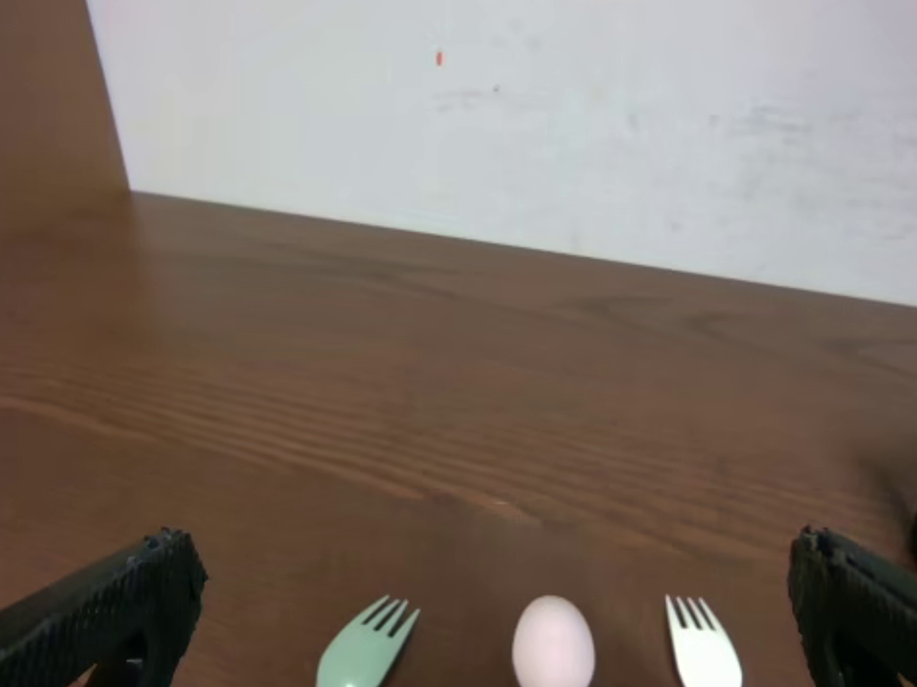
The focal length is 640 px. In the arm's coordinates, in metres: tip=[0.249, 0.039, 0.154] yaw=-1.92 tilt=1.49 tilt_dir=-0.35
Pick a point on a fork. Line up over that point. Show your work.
Fork: at (707, 650)
Spot straight below the gripper: below the image
Offset right in the image ≈ 0.102 m
Offset up in the image ≈ 0.093 m
Image right, in the arm's axes = (cos(yaw), sin(yaw)) = (cos(-1.92), sin(-1.92)) = (-0.342, -0.940)
Image up, in the arm's axes = (-sin(yaw), cos(yaw)) = (0.940, -0.342)
Move = offset right × image right + offset up × image up = 0.102 × (-0.342, -0.940) + 0.093 × (0.940, -0.342) = (0.053, -0.128) m
Goal = tip + move = (0.249, 0.039) + (0.053, -0.128) = (0.302, -0.089) m
Length of the move = √(0.053² + (-0.128)²) = 0.139 m
Lined up to begin with (within 0.02 m)? 0.139 ≥ 0.02, so no
